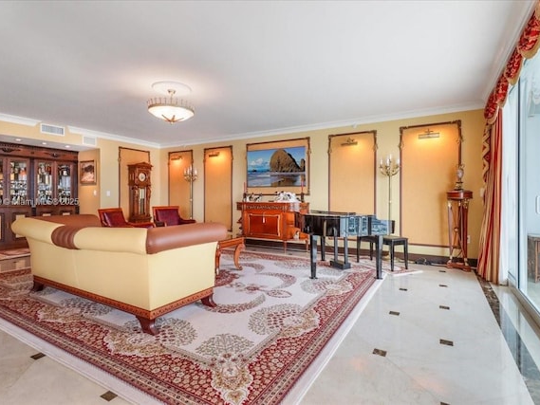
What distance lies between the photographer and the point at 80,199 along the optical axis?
7600 mm

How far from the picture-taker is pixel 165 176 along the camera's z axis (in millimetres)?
8730

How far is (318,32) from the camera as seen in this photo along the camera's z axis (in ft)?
9.43

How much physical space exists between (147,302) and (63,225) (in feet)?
4.48

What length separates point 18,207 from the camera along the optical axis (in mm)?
6498

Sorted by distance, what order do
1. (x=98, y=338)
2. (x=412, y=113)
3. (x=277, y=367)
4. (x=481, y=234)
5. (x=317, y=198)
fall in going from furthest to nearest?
1. (x=317, y=198)
2. (x=412, y=113)
3. (x=481, y=234)
4. (x=98, y=338)
5. (x=277, y=367)

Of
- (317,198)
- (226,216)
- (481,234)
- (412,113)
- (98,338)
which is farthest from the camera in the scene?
(226,216)

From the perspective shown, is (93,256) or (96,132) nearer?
(93,256)

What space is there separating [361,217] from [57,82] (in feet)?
14.8

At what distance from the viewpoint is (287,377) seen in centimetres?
191

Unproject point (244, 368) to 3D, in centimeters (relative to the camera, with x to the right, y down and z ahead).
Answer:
(-17, 112, 200)

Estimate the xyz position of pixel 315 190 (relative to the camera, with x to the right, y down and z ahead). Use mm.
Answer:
(1005, -274, 6593)

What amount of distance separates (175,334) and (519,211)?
14.2ft

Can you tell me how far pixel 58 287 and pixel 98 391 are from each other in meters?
1.92

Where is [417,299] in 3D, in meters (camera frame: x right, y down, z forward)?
(1.69, 1.11, 3.46)

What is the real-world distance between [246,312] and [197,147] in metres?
6.07

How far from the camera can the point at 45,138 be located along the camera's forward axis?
6124 millimetres

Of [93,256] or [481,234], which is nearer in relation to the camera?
[93,256]

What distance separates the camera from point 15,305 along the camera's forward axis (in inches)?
121

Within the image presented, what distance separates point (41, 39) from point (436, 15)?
12.3 feet

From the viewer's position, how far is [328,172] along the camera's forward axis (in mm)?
6436

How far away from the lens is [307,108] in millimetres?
5313

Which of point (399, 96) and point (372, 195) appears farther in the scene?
point (372, 195)
